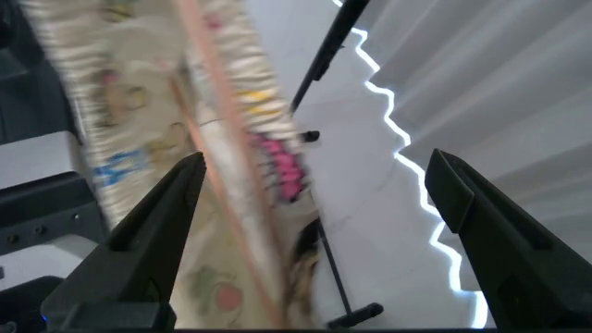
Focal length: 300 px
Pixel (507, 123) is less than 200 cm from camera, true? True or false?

True.

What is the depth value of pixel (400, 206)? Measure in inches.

Looks like 50 in.

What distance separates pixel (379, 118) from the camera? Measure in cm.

That's 138 cm.

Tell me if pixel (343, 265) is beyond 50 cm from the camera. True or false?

True.

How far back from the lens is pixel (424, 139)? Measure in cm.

Depth: 139 cm.

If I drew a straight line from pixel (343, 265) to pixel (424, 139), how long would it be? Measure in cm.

Around 71 cm, point to point.

